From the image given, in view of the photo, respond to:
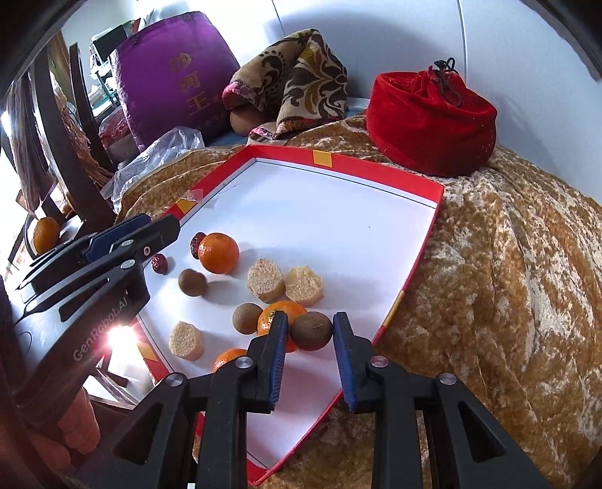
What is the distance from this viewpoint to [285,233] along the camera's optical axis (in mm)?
212

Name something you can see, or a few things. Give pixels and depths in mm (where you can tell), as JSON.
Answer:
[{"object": "tangerine", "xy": [288, 308]}, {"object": "red-rimmed white tray", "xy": [339, 211], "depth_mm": 214}, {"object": "brown round fruit", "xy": [311, 331], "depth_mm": 106}, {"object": "dark chair", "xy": [57, 124]}, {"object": "golden-brown blanket", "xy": [489, 282], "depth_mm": 136}]

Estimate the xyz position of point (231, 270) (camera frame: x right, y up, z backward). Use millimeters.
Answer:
(-67, -11, -199)

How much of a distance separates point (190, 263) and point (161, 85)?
0.363 metres

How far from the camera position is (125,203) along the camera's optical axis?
0.997ft

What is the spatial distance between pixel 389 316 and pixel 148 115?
1.690ft

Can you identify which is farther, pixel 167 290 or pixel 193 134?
pixel 193 134

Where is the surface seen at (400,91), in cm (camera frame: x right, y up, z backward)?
(10.0, 17.8, -18.5)

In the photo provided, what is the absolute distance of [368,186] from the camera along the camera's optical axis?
0.742 ft

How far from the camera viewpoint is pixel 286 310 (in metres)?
0.137

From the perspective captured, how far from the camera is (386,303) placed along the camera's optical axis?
0.154 meters

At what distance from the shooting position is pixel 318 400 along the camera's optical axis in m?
0.125

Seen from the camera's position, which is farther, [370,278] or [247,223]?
[247,223]

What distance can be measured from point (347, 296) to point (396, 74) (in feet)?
0.992

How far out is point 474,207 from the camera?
176 mm

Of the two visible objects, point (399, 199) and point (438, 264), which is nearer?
point (438, 264)

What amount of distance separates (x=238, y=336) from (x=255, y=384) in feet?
0.321

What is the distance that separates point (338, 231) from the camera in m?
0.200
